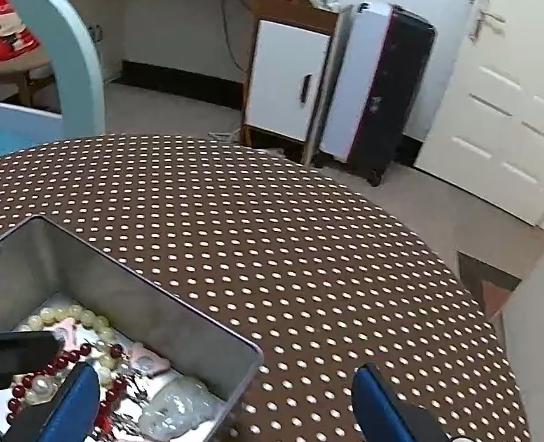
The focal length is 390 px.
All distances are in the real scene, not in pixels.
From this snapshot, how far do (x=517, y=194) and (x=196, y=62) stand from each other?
1.986 m

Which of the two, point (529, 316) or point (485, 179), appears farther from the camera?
point (485, 179)

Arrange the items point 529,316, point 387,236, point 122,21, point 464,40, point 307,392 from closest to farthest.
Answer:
point 307,392 < point 387,236 < point 529,316 < point 464,40 < point 122,21

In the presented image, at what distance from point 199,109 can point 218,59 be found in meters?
0.324

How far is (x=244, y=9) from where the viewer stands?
1.916m

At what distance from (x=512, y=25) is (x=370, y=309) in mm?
1895

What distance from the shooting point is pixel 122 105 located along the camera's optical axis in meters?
2.061

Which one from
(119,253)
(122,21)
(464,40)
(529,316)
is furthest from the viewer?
(122,21)

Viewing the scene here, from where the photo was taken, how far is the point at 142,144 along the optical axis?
0.388m

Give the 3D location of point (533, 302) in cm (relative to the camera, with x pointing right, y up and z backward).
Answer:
(84.0, -22.5, -102.8)

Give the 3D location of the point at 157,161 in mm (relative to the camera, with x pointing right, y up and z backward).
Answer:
(-109, 59, -367)

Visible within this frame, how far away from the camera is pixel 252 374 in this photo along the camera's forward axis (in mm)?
142

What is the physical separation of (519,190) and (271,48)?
151.9cm

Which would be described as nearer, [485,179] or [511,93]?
[511,93]

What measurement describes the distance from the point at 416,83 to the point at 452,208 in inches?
27.31

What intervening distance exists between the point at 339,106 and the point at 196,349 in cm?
159.4

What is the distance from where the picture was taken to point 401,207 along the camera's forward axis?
1.744 m

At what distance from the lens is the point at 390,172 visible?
1980 millimetres

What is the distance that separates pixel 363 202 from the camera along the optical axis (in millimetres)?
373

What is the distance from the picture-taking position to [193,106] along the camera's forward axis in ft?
7.064

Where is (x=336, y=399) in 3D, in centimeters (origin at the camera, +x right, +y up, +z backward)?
(4.0, -10.3, -21.2)

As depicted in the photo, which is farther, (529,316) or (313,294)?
(529,316)

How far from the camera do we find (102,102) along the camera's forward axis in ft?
2.415
